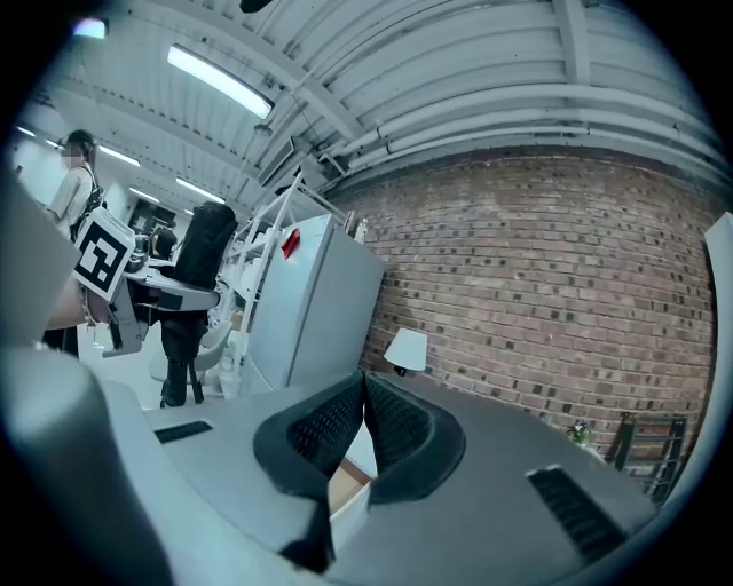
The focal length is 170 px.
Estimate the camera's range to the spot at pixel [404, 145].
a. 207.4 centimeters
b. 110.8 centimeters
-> b
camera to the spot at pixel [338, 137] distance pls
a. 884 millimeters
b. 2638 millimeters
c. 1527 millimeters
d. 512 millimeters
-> c
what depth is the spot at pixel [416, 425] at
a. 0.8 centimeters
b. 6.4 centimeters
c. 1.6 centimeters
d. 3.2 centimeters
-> b
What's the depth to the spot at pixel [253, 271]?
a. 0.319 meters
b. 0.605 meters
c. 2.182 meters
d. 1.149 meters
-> d
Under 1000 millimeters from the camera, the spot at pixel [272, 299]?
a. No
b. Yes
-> b
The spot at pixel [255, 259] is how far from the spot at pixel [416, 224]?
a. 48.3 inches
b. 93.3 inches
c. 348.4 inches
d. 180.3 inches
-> a
